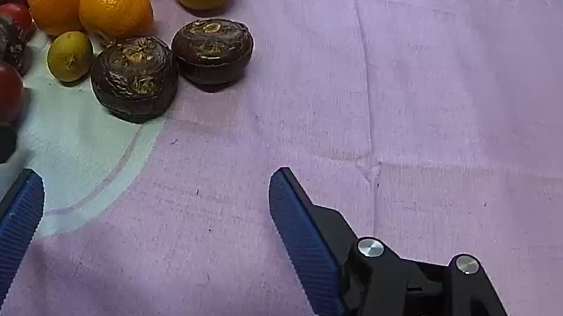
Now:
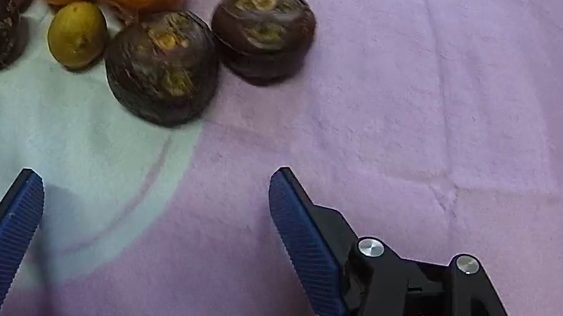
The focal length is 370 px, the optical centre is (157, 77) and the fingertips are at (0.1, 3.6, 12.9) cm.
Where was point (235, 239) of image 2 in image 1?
[187, 201]
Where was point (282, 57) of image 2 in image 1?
[223, 66]
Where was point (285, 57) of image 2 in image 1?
[226, 66]
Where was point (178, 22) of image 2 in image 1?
[145, 43]
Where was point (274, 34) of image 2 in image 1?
[216, 48]
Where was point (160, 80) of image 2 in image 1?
[130, 83]
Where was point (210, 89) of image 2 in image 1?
[170, 93]
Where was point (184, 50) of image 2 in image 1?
[149, 62]
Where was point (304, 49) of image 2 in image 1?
[243, 61]
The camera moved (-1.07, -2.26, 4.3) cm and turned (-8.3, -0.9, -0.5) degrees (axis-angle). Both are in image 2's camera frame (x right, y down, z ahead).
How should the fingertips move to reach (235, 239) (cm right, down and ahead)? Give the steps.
Same point in image 1: (187, 201)
Lens distortion: large, but it has little effect on this depth
With the camera's turn undone = (187, 201) rotated by (8.3, 0.9, 0.5) degrees = (191, 144)
Shift in y = 144 − 239 = -95 px
Pixels from centre = 144 − 77 = 67 px
Depth = (focal length × move down − pixels from centre × move ahead) / shift = (370 × (-2.26) − 67 × 4.3) / (-95) = (-836.2 − 288.1) / (-95) = -1124.3 / (-95) = 11.8 cm
Right of the camera ≈ 2.7 cm
Down from the camera ≈ 5.6 cm
From the fingertips = (right, down, depth) − fingertips = (2.7, 5.6, 11.8) − (0.1, 3.6, 12.9) = (2.6, 2.0, -1.1) cm
If I closed now, would that point be between the fingertips? maybe
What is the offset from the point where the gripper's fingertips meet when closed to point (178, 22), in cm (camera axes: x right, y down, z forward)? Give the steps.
Same point in image 1: (145, 43)
Lens distortion: small
With the camera's turn undone = (145, 43) rotated by (8.3, 0.9, 0.5) degrees = (151, -12)
Shift in y = -12 − 22 = -34 px
Pixels from centre = -12 − 77 = -89 px
Depth = (focal length × move down − pixels from centre × move ahead) / shift = (370 × (-2.26) − (-89) × 4.3) / (-34) = (-836.2 − (-382.7)) / (-34) = -453.5 / (-34) = 13.3 cm
Right of the camera = (x − centre x) × depth / focal length = (178 − 157) × 13.3 / 370 = 0.8 cm
Down from the camera = (y − centre y) × depth / focal length = (22 − 77) × 13.3 / 370 = -2.0 cm
From the fingertips = (right, down, depth) − fingertips = (0.8, -2.0, 13.3) − (0.1, 3.6, 12.9) = (0.7, -5.6, 0.4) cm
If I closed now, would that point be between the fingertips? no
